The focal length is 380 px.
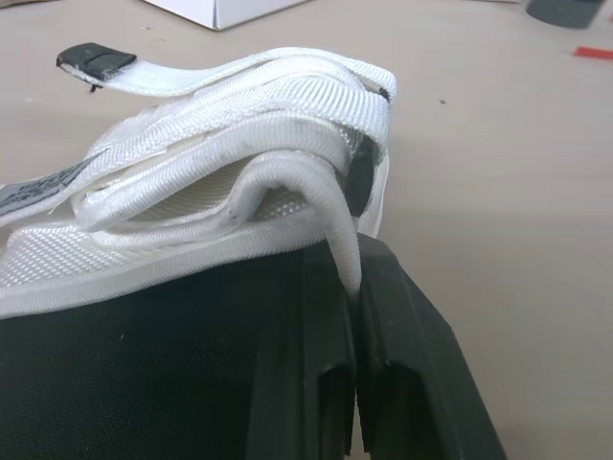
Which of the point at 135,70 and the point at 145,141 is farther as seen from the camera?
the point at 135,70

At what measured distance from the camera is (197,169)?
0.076 metres

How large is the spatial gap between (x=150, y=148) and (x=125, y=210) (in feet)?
0.053

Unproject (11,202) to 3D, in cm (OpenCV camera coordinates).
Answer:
(-8.6, -0.7, 10.7)

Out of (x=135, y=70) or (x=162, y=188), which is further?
(x=135, y=70)

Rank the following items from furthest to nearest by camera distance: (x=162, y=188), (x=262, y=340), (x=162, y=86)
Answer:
(x=162, y=86) > (x=162, y=188) > (x=262, y=340)

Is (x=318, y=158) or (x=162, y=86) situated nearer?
(x=318, y=158)

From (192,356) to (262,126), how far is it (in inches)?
2.39

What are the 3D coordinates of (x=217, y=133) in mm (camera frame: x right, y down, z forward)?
(-18, -19, 75)

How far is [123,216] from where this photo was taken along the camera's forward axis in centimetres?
9.0

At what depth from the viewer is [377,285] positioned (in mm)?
66

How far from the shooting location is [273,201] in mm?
76

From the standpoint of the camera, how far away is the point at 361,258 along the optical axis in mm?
71

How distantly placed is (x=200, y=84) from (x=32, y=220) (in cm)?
6.2

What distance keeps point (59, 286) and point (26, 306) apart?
11 mm

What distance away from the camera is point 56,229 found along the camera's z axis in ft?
0.337

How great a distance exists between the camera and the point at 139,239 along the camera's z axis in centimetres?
9.3

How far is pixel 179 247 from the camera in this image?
9.0 centimetres

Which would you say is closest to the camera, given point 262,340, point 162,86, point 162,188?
point 262,340

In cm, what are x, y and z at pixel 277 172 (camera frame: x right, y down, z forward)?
(-0.6, -1.0, 6.5)

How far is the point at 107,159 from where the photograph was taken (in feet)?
0.306

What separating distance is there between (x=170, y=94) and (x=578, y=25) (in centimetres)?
43.2

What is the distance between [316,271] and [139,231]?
0.051 metres
